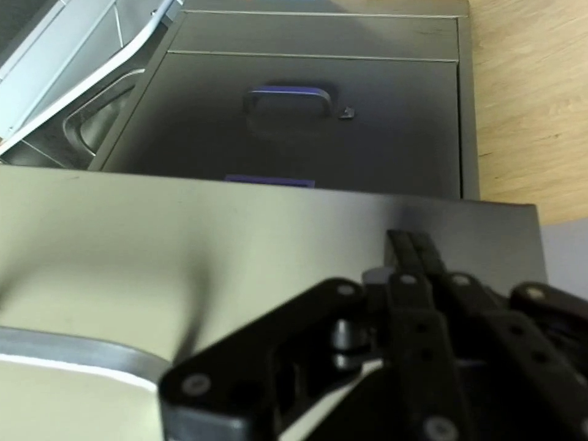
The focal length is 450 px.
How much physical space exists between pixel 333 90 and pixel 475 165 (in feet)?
0.487

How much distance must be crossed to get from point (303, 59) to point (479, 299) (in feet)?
1.243

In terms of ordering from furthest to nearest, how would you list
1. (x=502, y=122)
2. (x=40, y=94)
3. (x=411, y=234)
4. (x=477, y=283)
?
(x=40, y=94) > (x=502, y=122) > (x=411, y=234) > (x=477, y=283)

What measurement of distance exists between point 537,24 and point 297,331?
0.601 m

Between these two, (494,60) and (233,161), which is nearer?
(233,161)

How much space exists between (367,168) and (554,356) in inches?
11.69

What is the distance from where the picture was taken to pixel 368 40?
451 mm

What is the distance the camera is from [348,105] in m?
0.411

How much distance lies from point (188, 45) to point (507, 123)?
49.6 centimetres

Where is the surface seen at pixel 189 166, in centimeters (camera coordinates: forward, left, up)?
(40.2, 9.2, 4.7)

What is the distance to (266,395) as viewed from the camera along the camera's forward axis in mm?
87

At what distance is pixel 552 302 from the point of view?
0.111 meters

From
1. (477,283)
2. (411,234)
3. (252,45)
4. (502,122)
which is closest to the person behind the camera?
(477,283)

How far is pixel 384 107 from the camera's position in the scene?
1.331 ft

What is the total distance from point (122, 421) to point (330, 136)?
0.286 meters

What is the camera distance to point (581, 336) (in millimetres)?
104

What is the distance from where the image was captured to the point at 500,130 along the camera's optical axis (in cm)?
70.7

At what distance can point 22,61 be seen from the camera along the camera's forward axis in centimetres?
110.6

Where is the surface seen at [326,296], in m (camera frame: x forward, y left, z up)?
(0.116, -0.008, -0.020)

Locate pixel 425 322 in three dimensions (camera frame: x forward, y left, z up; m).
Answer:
(0.098, -0.029, -0.023)

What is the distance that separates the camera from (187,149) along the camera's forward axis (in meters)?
0.411

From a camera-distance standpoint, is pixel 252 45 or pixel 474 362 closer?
pixel 474 362

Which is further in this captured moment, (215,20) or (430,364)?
(215,20)
